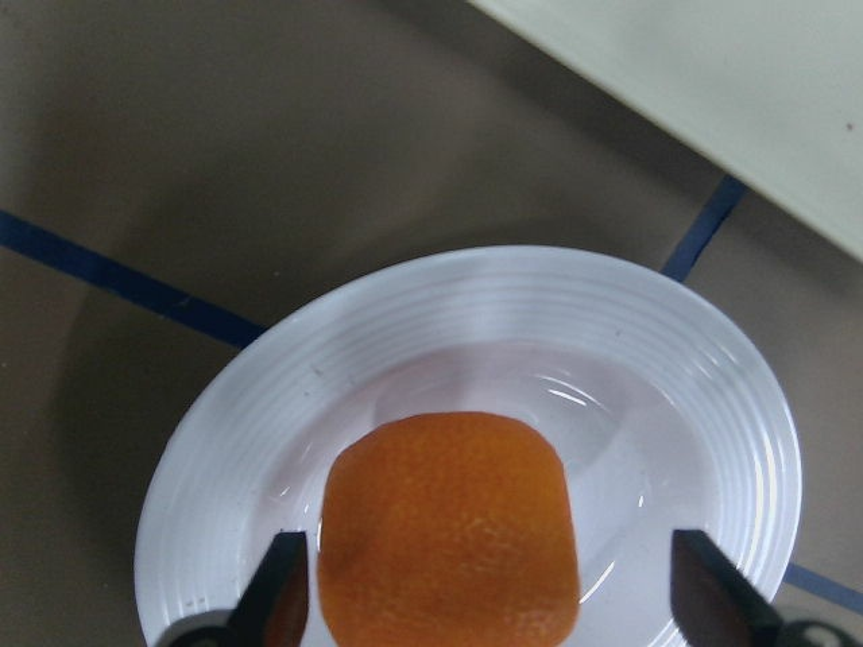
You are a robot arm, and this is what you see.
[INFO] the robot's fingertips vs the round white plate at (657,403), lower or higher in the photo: lower
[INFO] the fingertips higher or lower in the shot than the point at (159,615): higher
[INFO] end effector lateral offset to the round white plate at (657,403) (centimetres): 6 right
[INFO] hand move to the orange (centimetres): 1 left, then 1 up, then 1 back
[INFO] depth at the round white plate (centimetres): 21
